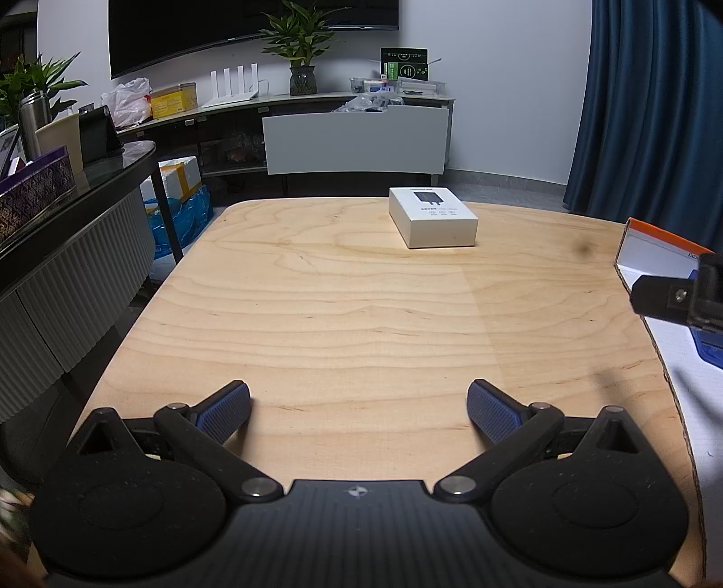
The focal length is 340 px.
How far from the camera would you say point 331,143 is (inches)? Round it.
The depth is 38 in.
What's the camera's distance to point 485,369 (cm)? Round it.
It's 17 cm away.
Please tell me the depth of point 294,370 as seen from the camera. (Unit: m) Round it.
0.17 m, roughly.
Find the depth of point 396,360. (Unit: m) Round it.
Close to 0.17 m.
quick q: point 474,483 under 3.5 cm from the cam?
no
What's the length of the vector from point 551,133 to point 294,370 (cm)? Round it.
Best guess: 172 cm.
